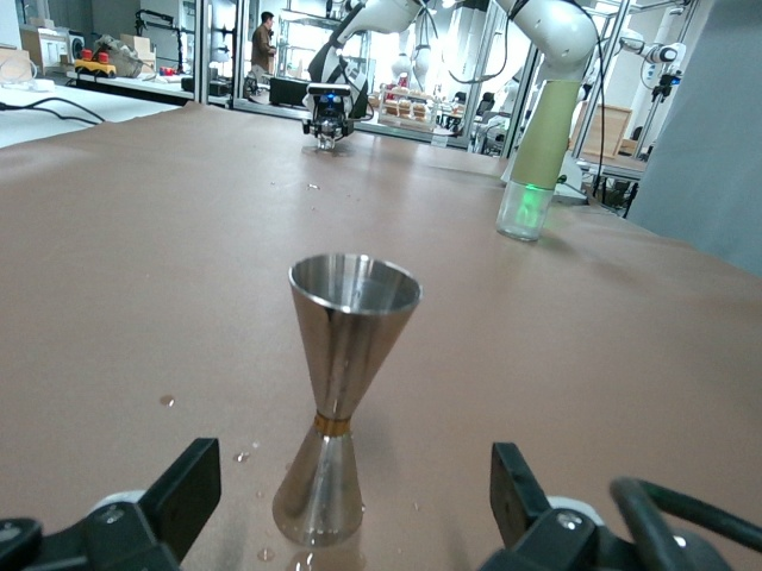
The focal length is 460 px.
- In its own camera frame, must the tool tip rise or drop to point straight at the tiny hourglass-shaped metal measure at pixel <342, 332>?
- up
